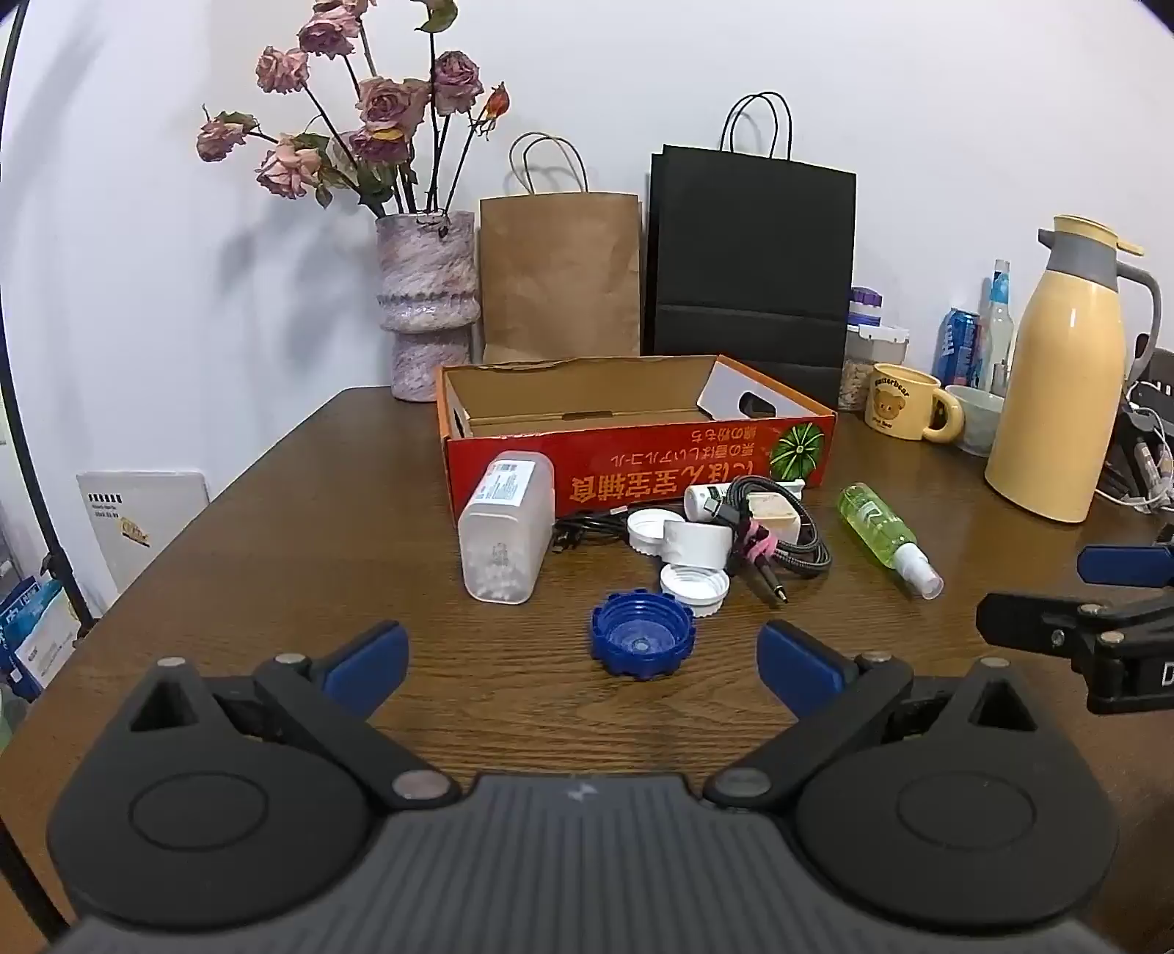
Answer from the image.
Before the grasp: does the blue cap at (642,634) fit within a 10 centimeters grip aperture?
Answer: yes
